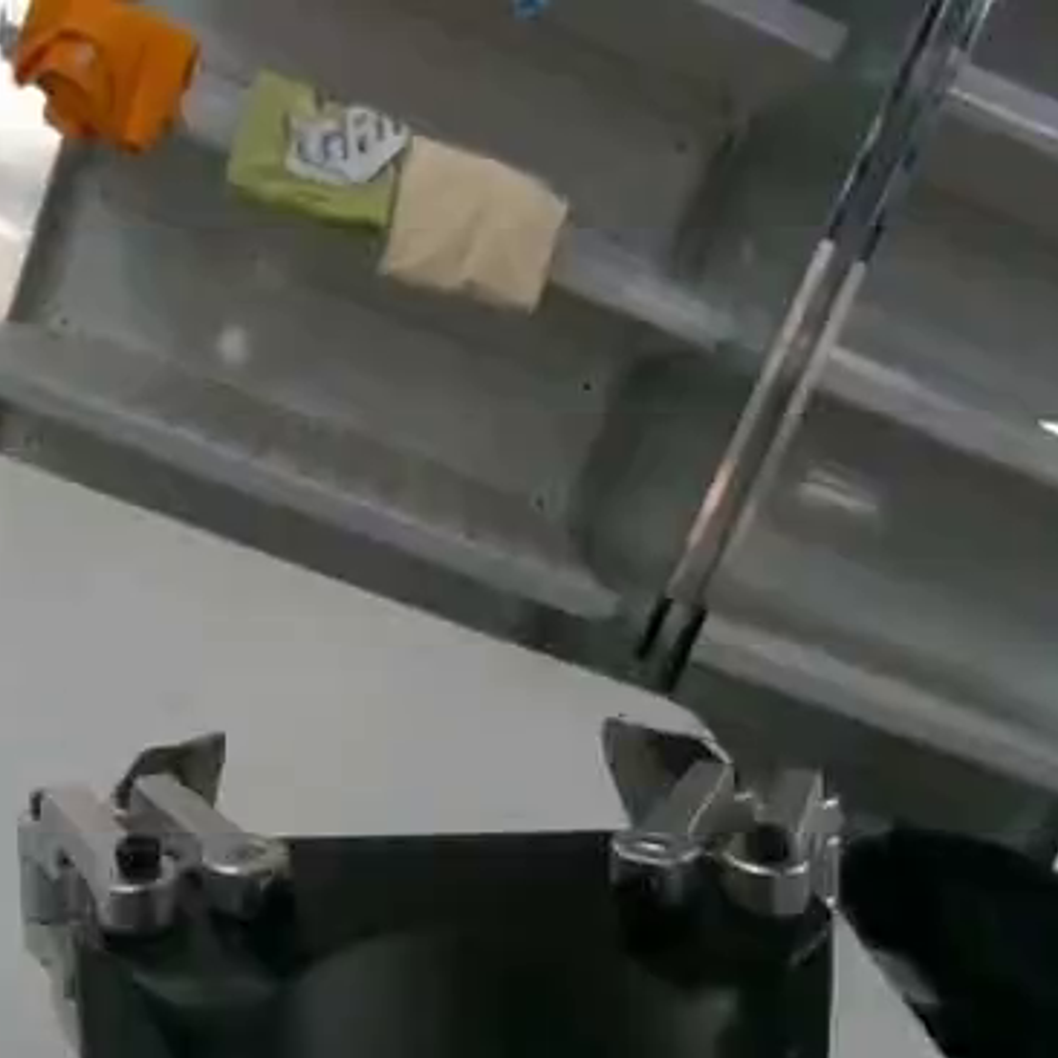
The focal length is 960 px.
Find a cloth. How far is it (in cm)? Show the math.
Location: (108, 56)
Edge pixels: (15, 49), (183, 91)
Apparent size = sqrt((183 - 15)^2 + (91 - 49)^2) = 173 px
Physical size: about 19.1 cm
Distance = focal length * physical size / apparent size = 960 * 19.1 / 173 = 106.0 cm
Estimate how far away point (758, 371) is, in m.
1.02
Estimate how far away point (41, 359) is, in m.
1.23
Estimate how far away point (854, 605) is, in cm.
155.9
